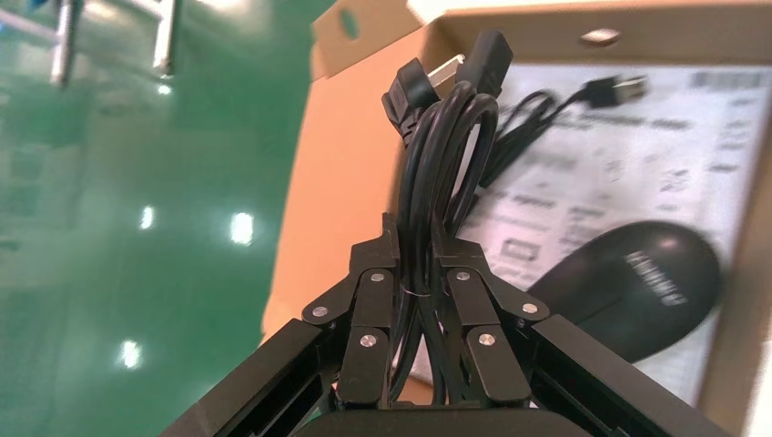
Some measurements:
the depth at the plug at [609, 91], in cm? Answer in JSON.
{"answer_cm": 23.3}
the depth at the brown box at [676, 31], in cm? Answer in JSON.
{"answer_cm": 20.1}
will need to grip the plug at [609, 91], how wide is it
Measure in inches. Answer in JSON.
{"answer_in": 0.7}
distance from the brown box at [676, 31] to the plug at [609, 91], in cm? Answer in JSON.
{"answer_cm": 4.1}
